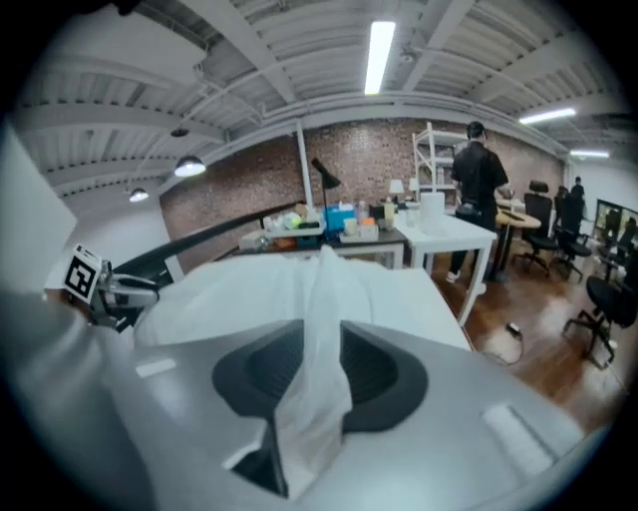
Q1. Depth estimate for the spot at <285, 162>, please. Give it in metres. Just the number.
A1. 2.83

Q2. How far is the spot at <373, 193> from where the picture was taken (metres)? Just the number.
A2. 2.72

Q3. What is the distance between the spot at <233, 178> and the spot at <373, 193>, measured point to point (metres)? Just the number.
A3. 3.21

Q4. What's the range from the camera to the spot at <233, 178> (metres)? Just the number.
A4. 3.15

